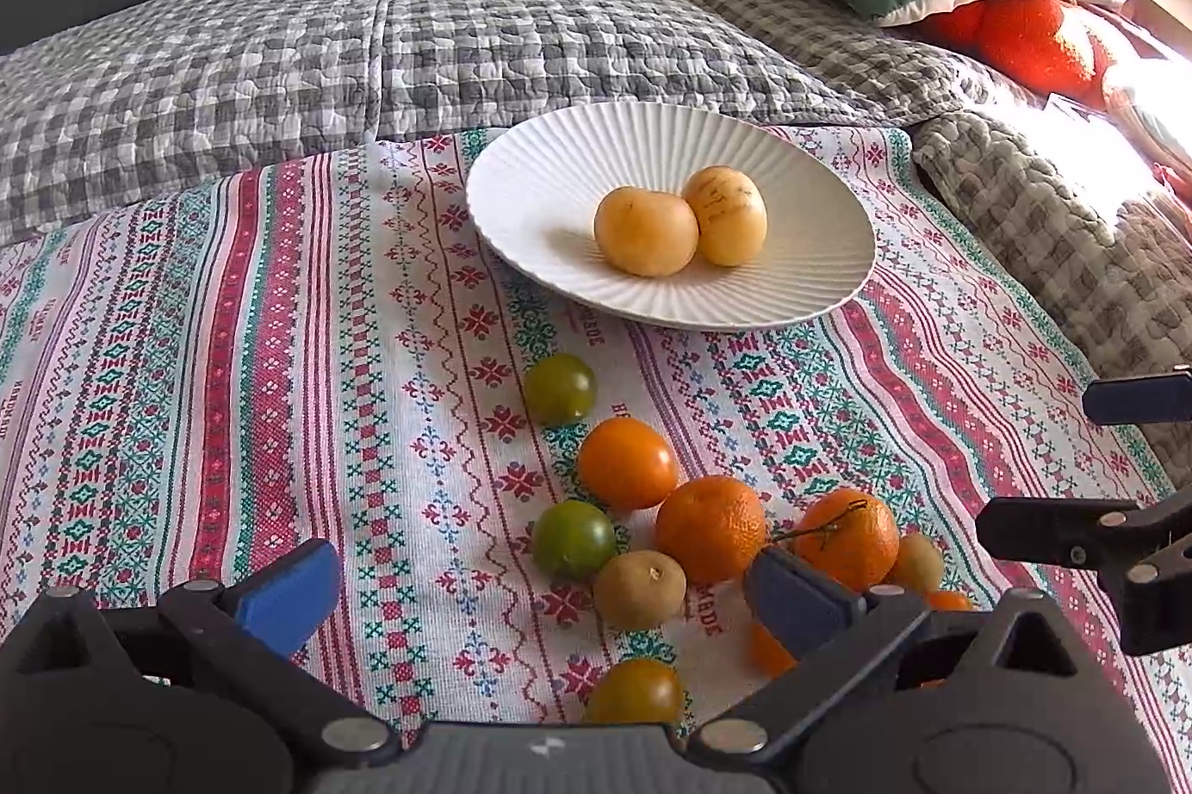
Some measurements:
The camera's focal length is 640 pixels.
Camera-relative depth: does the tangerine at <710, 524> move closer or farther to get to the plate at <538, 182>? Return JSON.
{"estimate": "farther"}

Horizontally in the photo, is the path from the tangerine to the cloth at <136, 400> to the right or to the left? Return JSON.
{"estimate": "left"}

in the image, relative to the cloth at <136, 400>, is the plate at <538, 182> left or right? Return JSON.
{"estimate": "right"}

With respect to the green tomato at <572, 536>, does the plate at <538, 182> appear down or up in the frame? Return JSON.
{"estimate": "up"}

